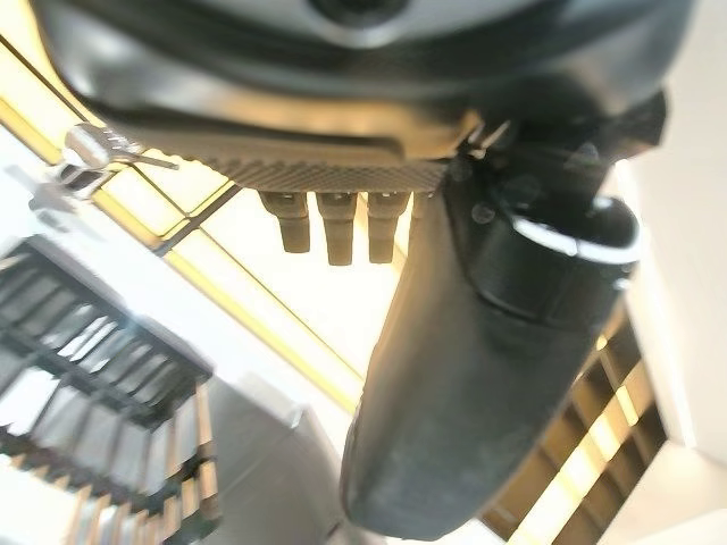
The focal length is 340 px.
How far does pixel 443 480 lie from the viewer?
7.1 centimetres

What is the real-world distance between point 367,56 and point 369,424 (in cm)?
6.5

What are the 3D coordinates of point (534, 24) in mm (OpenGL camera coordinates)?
(18, 30, -39)

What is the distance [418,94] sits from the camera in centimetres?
4.6

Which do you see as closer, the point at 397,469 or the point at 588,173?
the point at 588,173

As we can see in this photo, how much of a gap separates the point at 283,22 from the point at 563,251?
45 mm

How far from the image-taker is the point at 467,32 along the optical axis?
4.0cm

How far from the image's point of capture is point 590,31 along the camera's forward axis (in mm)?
38

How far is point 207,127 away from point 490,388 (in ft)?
0.197

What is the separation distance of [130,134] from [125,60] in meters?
0.014

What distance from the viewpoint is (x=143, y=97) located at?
0.047 m

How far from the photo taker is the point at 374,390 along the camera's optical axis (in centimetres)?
7.0

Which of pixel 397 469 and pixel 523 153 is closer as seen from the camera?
pixel 523 153

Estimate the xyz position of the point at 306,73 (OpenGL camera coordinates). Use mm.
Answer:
(-9, 28, -44)

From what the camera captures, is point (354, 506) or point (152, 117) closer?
point (152, 117)

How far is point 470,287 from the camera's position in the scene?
0.049 meters

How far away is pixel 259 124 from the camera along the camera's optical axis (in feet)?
0.168

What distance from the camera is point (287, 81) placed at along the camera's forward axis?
0.045 metres

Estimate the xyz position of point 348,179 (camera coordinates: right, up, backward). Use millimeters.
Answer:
(-7, 25, -80)

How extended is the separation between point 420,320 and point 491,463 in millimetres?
32

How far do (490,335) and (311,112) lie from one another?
0.041 m
